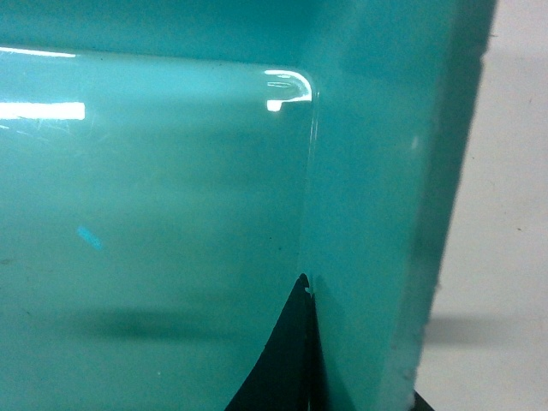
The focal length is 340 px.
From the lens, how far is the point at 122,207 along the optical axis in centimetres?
13.5

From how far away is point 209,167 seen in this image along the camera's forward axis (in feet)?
0.43

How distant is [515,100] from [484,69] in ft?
0.06

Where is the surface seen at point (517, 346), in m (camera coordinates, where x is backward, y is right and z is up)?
(-0.144, 0.100, -0.057)

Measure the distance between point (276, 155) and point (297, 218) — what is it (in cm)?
2.6

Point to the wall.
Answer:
(377, 213)

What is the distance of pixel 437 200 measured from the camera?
0.304 ft

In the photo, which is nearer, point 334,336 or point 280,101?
point 334,336

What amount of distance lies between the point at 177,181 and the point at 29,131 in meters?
0.06

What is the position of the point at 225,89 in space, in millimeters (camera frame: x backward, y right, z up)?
(-125, -20, 45)

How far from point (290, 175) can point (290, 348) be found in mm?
74

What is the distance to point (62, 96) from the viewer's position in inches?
4.94

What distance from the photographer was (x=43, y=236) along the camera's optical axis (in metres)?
0.14

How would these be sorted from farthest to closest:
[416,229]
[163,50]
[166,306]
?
[166,306]
[163,50]
[416,229]

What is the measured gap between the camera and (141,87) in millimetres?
126

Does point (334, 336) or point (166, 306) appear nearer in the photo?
point (334, 336)

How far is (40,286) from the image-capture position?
140 millimetres

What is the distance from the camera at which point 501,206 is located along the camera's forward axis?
13.5 centimetres
